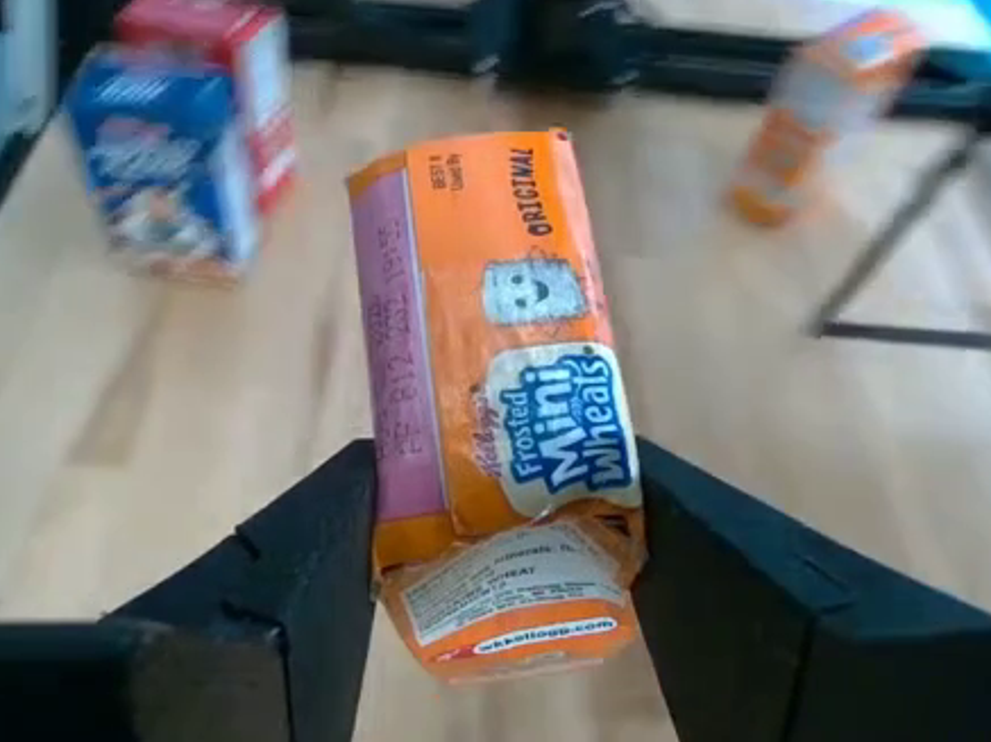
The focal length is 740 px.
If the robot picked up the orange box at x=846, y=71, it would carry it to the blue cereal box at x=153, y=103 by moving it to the left in the frame.
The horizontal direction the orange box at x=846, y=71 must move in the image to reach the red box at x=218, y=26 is left.
